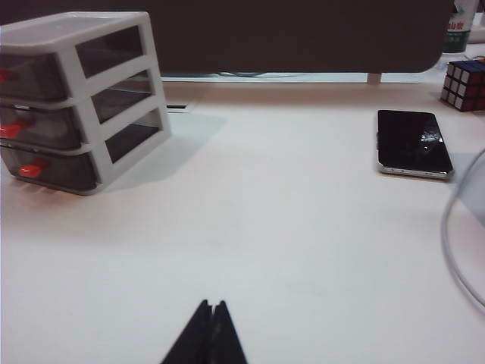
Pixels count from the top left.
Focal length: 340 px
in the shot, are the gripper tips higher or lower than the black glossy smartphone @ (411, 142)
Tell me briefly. The gripper tips are lower in the shot.
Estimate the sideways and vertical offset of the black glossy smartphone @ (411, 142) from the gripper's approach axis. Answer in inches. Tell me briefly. It's 8.0 inches right and 3.9 inches down.
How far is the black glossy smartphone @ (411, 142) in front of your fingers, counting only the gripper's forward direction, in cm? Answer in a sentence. Measured along the approach axis, the fingertips are short of the black glossy smartphone @ (411, 142) by 32.8 centimetres.
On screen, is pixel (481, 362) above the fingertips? No.
